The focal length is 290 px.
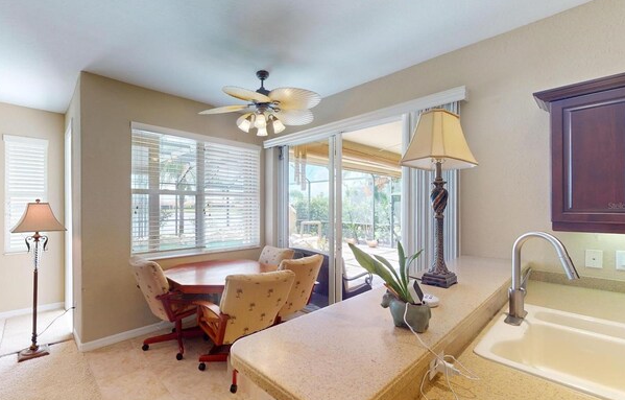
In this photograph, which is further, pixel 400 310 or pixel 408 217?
pixel 408 217

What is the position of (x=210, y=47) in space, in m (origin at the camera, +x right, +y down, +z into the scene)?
(-0.83, -1.24, 2.35)

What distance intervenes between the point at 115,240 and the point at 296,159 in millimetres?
2236

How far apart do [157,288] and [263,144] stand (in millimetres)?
2364

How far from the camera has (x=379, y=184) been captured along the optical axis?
3142 mm

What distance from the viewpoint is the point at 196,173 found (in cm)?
353

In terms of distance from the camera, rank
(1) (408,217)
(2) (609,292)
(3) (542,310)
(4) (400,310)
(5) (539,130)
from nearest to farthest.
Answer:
(4) (400,310)
(3) (542,310)
(2) (609,292)
(5) (539,130)
(1) (408,217)

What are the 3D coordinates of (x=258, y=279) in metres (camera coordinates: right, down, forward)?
(-0.39, 0.56, 2.02)

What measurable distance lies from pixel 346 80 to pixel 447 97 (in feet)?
3.52

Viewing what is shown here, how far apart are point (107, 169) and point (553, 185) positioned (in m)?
3.64

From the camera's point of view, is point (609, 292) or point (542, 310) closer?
point (542, 310)

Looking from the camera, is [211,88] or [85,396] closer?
[85,396]

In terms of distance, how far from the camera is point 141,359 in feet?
8.33

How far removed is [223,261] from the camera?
342 cm

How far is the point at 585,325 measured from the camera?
128 cm

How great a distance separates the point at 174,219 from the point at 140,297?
897mm

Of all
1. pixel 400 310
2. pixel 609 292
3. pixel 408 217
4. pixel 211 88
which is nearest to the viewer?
pixel 400 310

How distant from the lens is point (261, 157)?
4.14m

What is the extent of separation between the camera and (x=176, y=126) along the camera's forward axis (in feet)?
11.0

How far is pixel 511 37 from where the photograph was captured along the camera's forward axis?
213 cm

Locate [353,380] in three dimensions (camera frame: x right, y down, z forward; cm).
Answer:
(9, 41, 65)

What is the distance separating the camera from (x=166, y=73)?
110 inches

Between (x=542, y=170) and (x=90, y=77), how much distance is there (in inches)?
154
